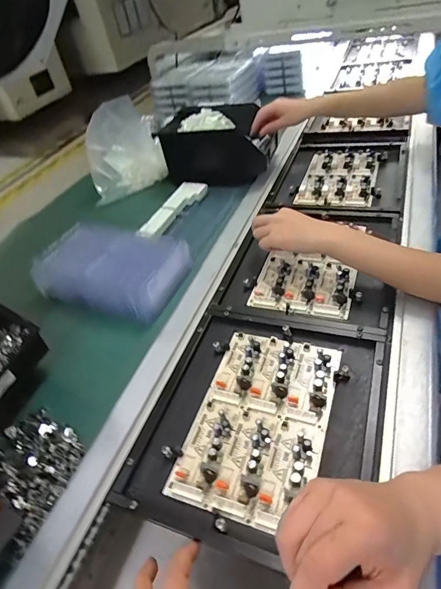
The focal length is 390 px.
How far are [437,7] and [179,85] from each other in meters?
0.689

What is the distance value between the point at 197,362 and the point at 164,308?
10.6 cm

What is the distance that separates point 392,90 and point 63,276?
0.651m

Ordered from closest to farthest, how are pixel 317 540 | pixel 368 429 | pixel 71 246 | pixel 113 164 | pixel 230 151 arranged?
pixel 317 540 < pixel 368 429 < pixel 71 246 < pixel 230 151 < pixel 113 164

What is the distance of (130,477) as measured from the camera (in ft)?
1.316

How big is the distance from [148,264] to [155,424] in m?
0.228

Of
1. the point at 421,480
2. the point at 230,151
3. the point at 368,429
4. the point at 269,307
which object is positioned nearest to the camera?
the point at 421,480

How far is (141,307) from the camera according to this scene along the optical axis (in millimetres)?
537

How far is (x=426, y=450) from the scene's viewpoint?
13.88 inches

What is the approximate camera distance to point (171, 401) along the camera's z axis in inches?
18.12

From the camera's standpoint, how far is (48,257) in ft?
1.970

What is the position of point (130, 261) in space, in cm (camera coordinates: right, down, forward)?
(-13.1, -4.8, 56.2)

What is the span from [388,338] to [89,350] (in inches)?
15.09

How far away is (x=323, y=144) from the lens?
33.62 inches

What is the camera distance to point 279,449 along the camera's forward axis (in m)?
0.386

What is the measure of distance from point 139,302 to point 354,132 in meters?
0.667

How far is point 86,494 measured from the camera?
1.268 ft

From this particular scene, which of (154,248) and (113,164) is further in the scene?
(113,164)

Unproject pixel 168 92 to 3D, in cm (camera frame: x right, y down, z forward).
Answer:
(-14.7, -57.5, 110.1)

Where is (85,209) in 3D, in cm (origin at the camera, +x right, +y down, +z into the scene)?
(-27.3, -17.3, 78.3)

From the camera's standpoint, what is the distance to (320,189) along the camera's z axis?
72.4 cm

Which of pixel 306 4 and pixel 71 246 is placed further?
pixel 306 4
